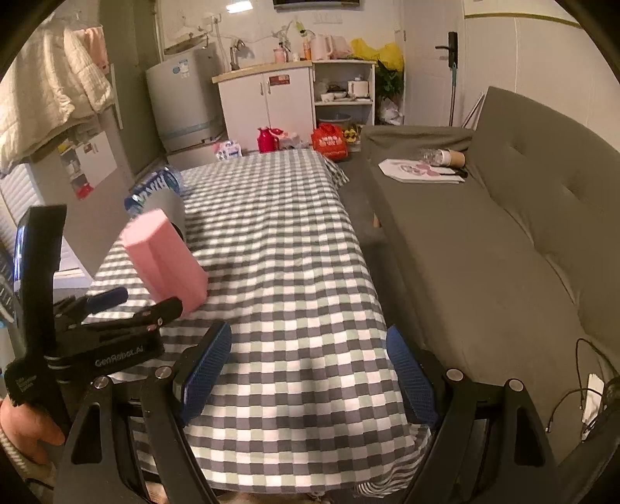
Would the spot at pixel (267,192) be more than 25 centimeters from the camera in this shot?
yes
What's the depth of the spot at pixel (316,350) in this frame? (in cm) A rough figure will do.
18 centimeters
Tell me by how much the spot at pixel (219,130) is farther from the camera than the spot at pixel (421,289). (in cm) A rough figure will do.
113 centimeters
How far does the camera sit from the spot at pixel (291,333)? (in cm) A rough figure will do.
20 centimeters
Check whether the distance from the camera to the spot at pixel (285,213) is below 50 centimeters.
yes
